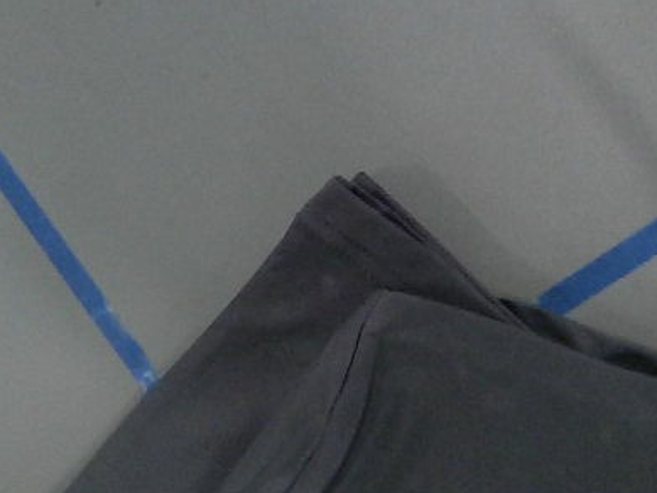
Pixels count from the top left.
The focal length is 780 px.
Query: Check the photo: how much farther is pixel x=38, y=308 than pixel x=615, y=311 in m? Tell me briefly.
Result: It's 0.056 m deeper.
Query: camera to pixel x=152, y=451 distance pls
(Unit: m) Tell me briefly.
Result: Its depth is about 0.303 m.
Query: How far apart, point to point, are pixel x=24, y=31 and pixel x=615, y=311 in m? Tell me briefly.
Result: The distance is about 0.240 m.
Query: Pixel x=24, y=31 is how far from the camera in m? Tell me briefly.
Result: 0.302 m from the camera.
